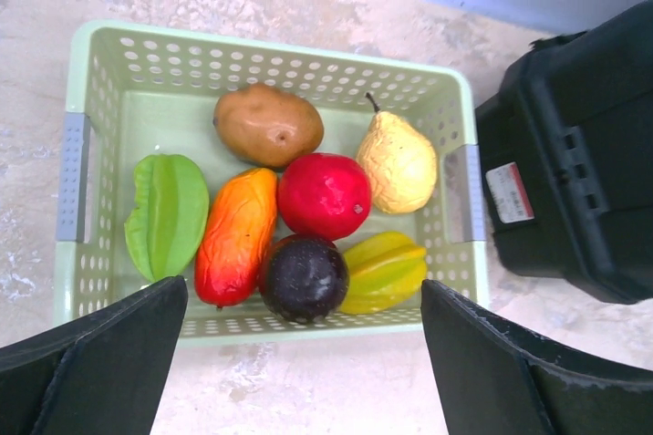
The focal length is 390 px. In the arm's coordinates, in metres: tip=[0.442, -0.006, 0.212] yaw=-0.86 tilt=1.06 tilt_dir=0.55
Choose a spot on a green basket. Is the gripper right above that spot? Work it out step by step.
Green basket: pixel (267, 325)
Where the gripper would land: (256, 291)
Offset right in the image ~ 0.009 m
Offset up in the image ~ -0.023 m
Image right, in the arm's axes = (cos(yaw), sin(yaw)) = (cos(-0.86), sin(-0.86)) = (0.652, -0.758)
Image up, in the arm's axes = (-sin(yaw), cos(yaw)) = (0.758, 0.652)
Move = offset right * image right + offset up * image up = 0.009 * (0.652, -0.758) + (-0.023) * (0.758, 0.652) = (-0.012, -0.022) m
Target = tip + move = (0.442, -0.006) + (-0.012, -0.022) = (0.430, -0.028) m
Length of the move = sqrt((-0.012)**2 + (-0.022)**2) = 0.025 m
Lined up (within 0.02 m)? 0.025 >= 0.02, so no
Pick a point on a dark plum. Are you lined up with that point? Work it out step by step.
Dark plum: pixel (304, 278)
Where the gripper would land: (256, 291)
Offset right in the image ~ 0.028 m
Offset up in the image ~ 0.009 m
Image right, in the arm's axes = (cos(yaw), sin(yaw)) = (cos(-0.86), sin(-0.86)) = (0.652, -0.758)
Image up, in the arm's axes = (-sin(yaw), cos(yaw)) = (0.758, 0.652)
Move = offset right * image right + offset up * image up = 0.028 * (0.652, -0.758) + 0.009 * (0.758, 0.652) = (0.025, -0.015) m
Target = tip + move = (0.442, -0.006) + (0.025, -0.015) = (0.467, -0.021) m
Length of the move = sqrt(0.025**2 + (-0.015)**2) = 0.029 m
Lined up (within 0.02 m)? 0.029 >= 0.02, so no
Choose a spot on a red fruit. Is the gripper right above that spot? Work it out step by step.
Red fruit: pixel (323, 195)
Where the gripper would land: (256, 291)
Offset right in the image ~ 0.044 m
Offset up in the image ~ 0.069 m
Image right, in the arm's axes = (cos(yaw), sin(yaw)) = (cos(-0.86), sin(-0.86)) = (0.652, -0.758)
Image up, in the arm's axes = (-sin(yaw), cos(yaw)) = (0.758, 0.652)
Move = offset right * image right + offset up * image up = 0.044 * (0.652, -0.758) + 0.069 * (0.758, 0.652) = (0.081, 0.012) m
Target = tip + move = (0.442, -0.006) + (0.081, 0.012) = (0.523, 0.006) m
Length of the move = sqrt(0.081**2 + 0.012**2) = 0.082 m
Lined up (within 0.02 m)? 0.082 >= 0.02, so no
